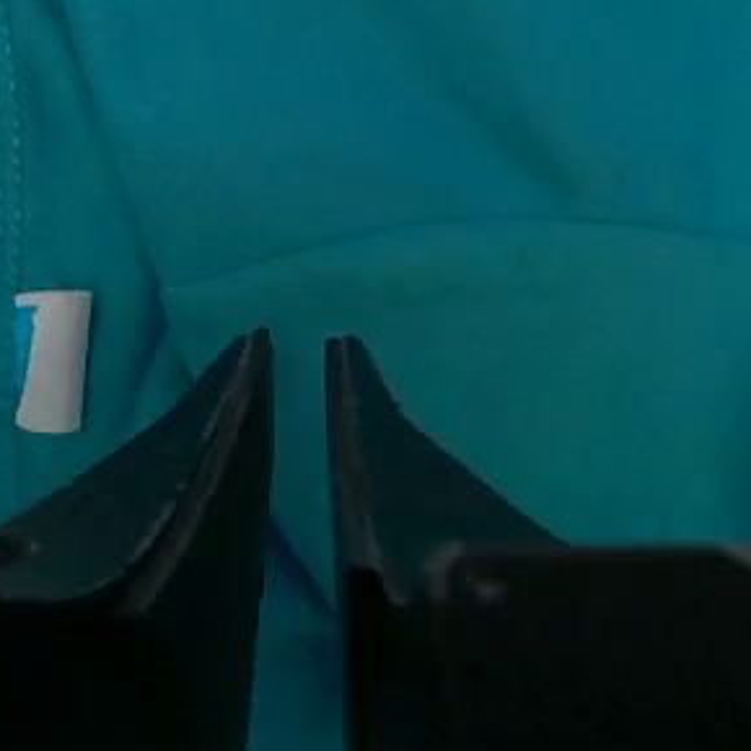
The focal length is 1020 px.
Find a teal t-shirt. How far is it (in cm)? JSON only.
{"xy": [731, 198], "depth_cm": 21.0}
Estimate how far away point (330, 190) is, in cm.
19.1
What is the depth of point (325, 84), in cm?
19.3
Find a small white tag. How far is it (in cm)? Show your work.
Position in the image: (50, 317)
Opposite edges: (53, 291), (53, 433)
Size in the image = 433 - 291 = 142 px
True size ~ 2.6 cm
Depth = focal length * true size / size in the image = 1020 * 2.6 / 142 = 18.7 cm
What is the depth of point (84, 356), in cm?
18.7
